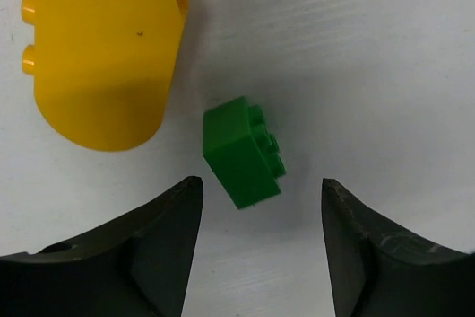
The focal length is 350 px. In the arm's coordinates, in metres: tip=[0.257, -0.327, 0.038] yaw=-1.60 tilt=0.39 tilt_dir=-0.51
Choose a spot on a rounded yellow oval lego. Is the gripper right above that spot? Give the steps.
Rounded yellow oval lego: at (107, 8)
Spot straight below the gripper: (260, 185)
Offset right in the image: about -0.042 m
Offset up in the image: about 0.075 m
Image right, in the arm's axes = (cos(yaw), sin(yaw)) = (cos(-1.60), sin(-1.60)) = (-0.029, -1.000)
Image up, in the arm's axes = (-sin(yaw), cos(yaw)) = (1.000, -0.029)
Move = offset right * image right + offset up * image up = -0.042 * (-0.029, -1.000) + 0.075 * (1.000, -0.029) = (0.076, 0.040) m
Goal = tip + move = (0.257, -0.327) + (0.076, 0.040) = (0.333, -0.287) m
Distance to move = sqrt(0.076^2 + 0.040^2) = 0.086 m
Lined up (within 0.02 m)? 0.086 >= 0.02, so no
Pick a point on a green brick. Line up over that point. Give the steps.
Green brick: at (240, 151)
Spot straight below the gripper: (260, 185)
Offset right in the image: about -0.009 m
Offset up in the image: about 0.025 m
Image right, in the arm's axes = (cos(yaw), sin(yaw)) = (cos(-1.60), sin(-1.60)) = (-0.029, -1.000)
Image up, in the arm's axes = (-sin(yaw), cos(yaw)) = (1.000, -0.029)
Move = offset right * image right + offset up * image up = -0.009 * (-0.029, -1.000) + 0.025 * (1.000, -0.029) = (0.025, 0.008) m
Goal = tip + move = (0.257, -0.327) + (0.025, 0.008) = (0.282, -0.319) m
Distance to move = sqrt(0.025^2 + 0.008^2) = 0.026 m
Lined up to begin with (within 0.02 m)? 0.026 >= 0.02, so no
